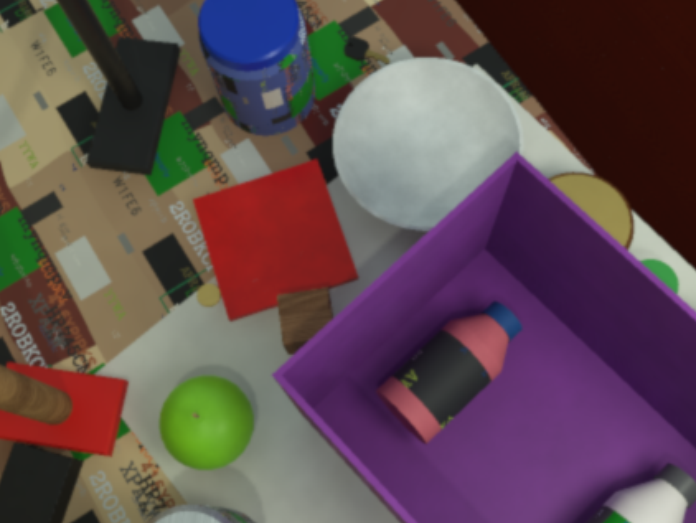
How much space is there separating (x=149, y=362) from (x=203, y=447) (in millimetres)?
110

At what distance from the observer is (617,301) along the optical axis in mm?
528

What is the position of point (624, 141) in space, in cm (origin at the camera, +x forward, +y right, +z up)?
(120.2, 40.3, 17.5)

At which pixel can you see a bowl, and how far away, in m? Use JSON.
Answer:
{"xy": [423, 139], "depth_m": 0.689}

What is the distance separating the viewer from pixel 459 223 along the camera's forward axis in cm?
51.3

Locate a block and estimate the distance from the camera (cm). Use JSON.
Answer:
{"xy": [28, 508], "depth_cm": 58.9}

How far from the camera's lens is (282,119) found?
675mm

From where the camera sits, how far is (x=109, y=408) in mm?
619

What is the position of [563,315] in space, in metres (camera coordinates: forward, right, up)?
(0.625, 0.164, -0.042)

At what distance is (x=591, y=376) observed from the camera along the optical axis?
62.2cm

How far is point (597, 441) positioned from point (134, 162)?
0.430 meters

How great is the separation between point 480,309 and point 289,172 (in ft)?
0.633

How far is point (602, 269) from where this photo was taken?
0.513 meters

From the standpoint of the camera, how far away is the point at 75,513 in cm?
61.1

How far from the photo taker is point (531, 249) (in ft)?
1.906

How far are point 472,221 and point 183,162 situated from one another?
10.94 inches
